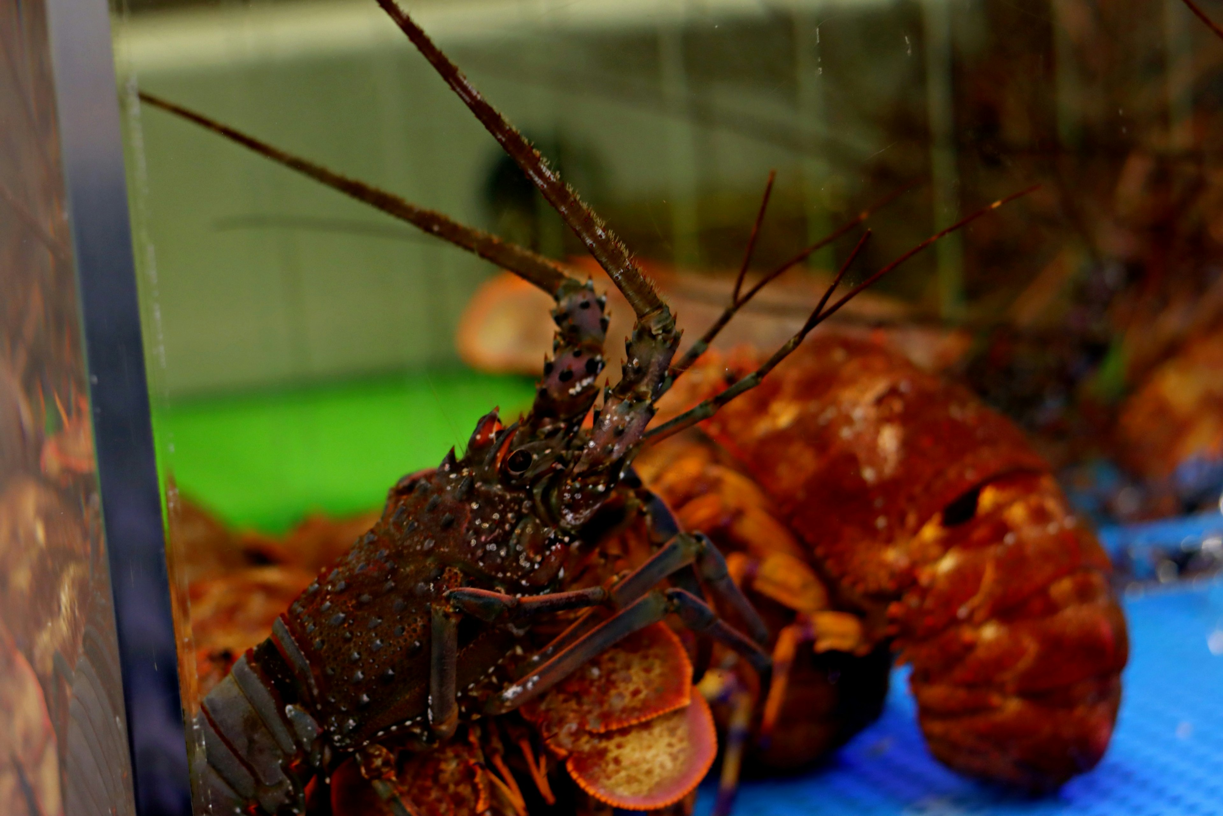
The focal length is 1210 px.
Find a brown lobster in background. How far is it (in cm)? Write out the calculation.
Position in the image: (906, 551)
Edge pixels: (701, 363), (1108, 734)
Size in pixels = √((1108 − 701)² + (734 − 363)²) = 551 px
True size ≈ 21.0 cm
Depth = focal length × true size / size in pixels = 1210 × 21.0 / 551 = 46.1 cm
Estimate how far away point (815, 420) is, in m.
0.48
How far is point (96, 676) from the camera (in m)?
0.30
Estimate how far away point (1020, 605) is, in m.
0.44
